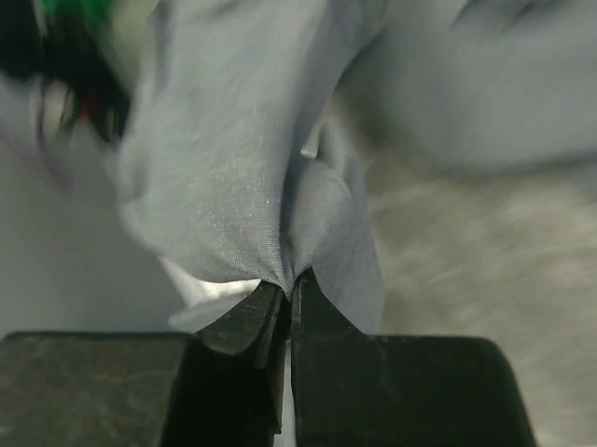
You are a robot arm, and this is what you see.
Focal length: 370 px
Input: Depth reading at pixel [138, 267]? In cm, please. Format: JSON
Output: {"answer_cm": 43.8}
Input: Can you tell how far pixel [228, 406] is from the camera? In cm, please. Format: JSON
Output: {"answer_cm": 4.8}
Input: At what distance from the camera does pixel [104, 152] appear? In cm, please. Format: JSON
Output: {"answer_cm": 45.8}
